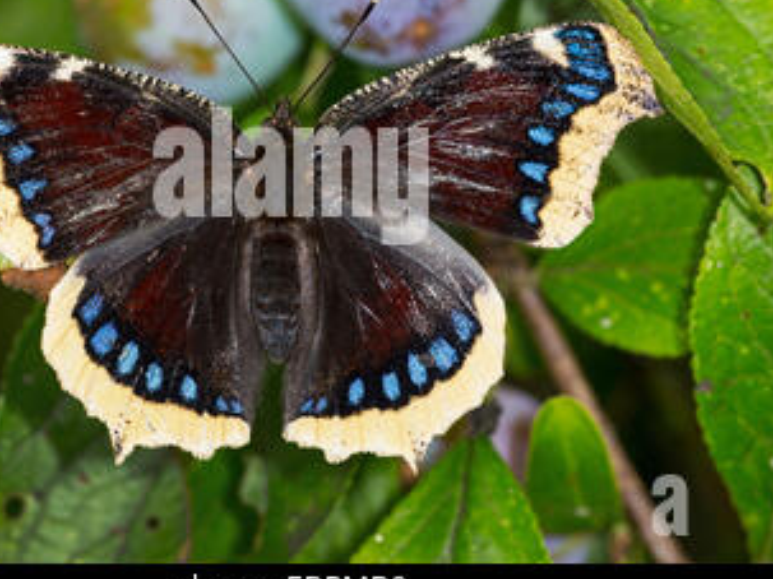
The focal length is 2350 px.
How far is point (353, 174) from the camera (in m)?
0.214
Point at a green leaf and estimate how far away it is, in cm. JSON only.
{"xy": [70, 478], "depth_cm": 22.8}
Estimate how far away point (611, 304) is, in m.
0.229
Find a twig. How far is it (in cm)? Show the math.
Pixel: (588, 399)
Opposite edges: (503, 246), (672, 562)
Span in pixels = √((672 - 503)² + (562 - 246)²) = 358 px
True span ≈ 3.5 cm
Depth = focal length × true span / span in pixels = 2350 × 3.5 / 358 = 23.0 cm
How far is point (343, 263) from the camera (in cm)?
21.5
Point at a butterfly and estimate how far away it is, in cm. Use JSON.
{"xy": [276, 274], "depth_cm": 21.4}
